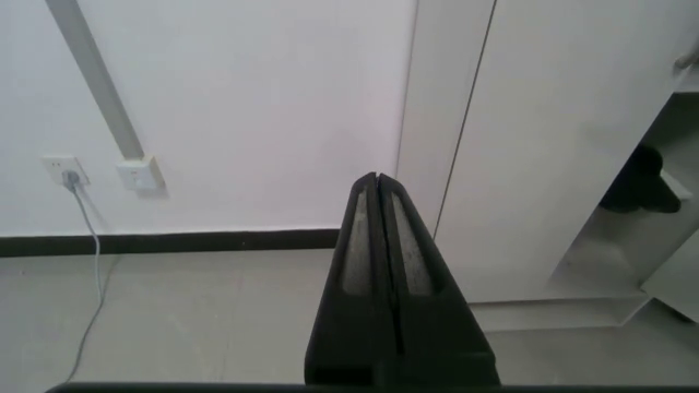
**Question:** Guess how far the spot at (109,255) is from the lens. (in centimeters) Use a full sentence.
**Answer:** The distance between the lens and the spot at (109,255) is 95.3 centimeters.

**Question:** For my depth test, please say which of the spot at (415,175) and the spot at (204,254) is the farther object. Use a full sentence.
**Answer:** As for the spot at (415,175) and the spot at (204,254), the farther away is the spot at (204,254).

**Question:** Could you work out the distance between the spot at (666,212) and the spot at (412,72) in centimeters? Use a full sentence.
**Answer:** Taking depth into account, the spot at (666,212) and the spot at (412,72) are 54.8 centimeters apart.

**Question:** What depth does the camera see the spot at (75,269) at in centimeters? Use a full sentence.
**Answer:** The spot at (75,269) lies at roughly 92.8 centimeters from the camera.

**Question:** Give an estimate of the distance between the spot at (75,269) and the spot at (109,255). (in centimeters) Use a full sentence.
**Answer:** The Euclidean distance from the spot at (75,269) to the spot at (109,255) measures 8.5 centimeters.

